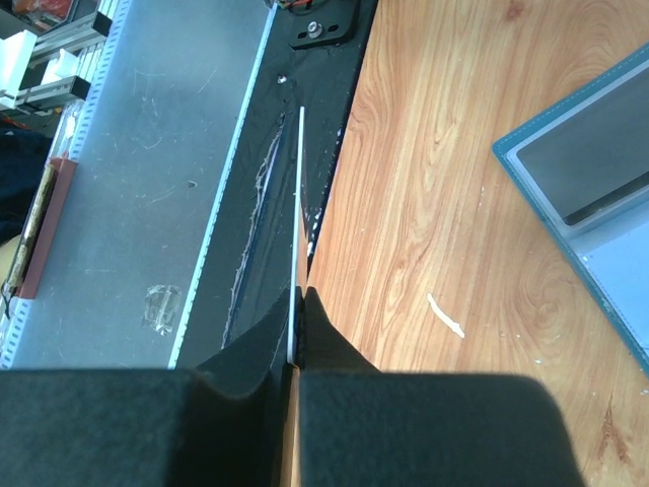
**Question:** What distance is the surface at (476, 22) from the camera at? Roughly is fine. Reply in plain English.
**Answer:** The surface at (476, 22) appears at a camera distance of 31 cm.

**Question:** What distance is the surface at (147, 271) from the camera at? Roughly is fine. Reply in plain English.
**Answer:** The surface at (147, 271) appears at a camera distance of 46 cm.

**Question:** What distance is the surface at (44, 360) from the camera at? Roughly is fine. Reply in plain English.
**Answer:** The surface at (44, 360) appears at a camera distance of 54 cm.

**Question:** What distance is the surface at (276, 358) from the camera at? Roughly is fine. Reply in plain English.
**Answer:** The surface at (276, 358) appears at a camera distance of 9 cm.

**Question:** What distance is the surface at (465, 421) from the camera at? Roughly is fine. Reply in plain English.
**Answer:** The surface at (465, 421) appears at a camera distance of 3 cm.

